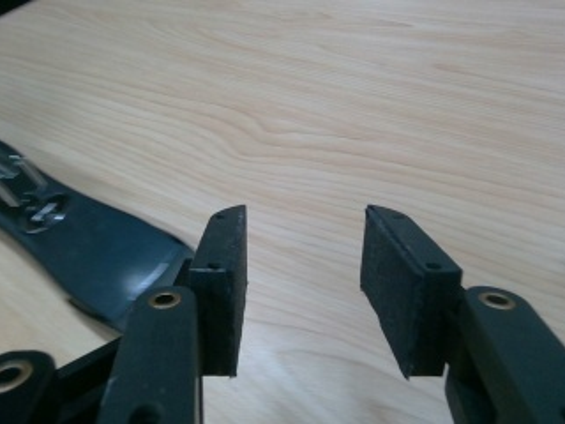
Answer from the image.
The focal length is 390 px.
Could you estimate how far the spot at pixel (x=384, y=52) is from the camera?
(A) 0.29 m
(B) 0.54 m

(A)

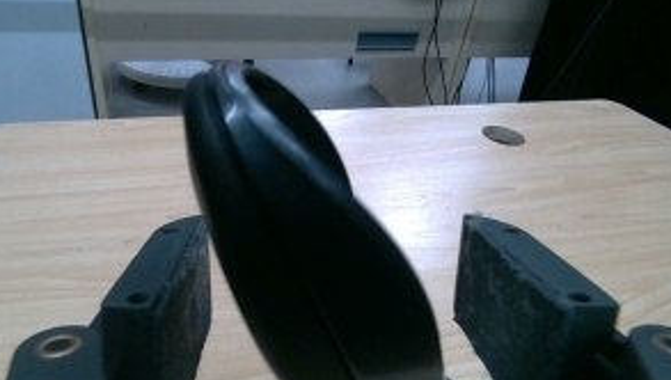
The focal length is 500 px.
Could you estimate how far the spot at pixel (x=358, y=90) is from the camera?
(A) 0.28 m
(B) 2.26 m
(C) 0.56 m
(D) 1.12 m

(B)

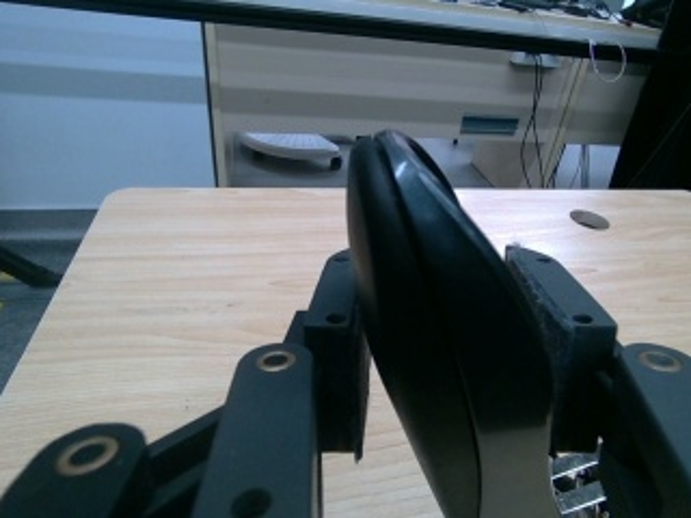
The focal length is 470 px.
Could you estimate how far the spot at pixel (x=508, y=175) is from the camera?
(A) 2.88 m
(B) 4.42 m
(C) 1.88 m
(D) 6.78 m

(C)

